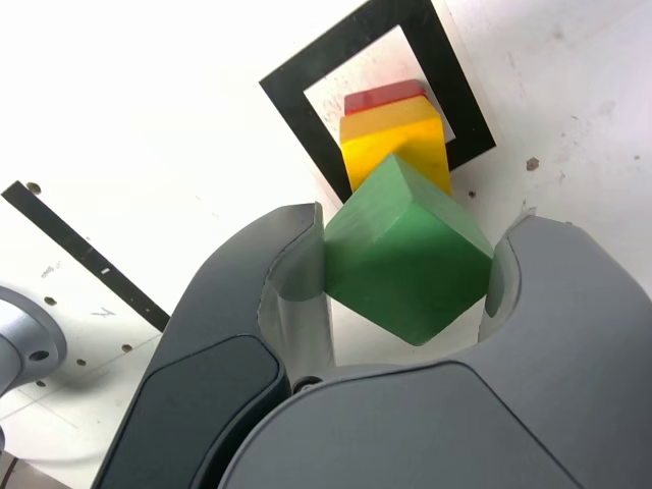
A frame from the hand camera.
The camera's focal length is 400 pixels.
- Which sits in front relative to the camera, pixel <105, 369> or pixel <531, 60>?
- pixel <531, 60>
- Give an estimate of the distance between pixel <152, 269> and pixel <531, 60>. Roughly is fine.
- about 28 cm
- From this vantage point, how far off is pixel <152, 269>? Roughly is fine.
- about 29 cm
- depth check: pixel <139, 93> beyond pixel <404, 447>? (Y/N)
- Y
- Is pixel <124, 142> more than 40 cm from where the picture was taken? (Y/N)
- N
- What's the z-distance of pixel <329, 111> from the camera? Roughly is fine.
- about 23 cm
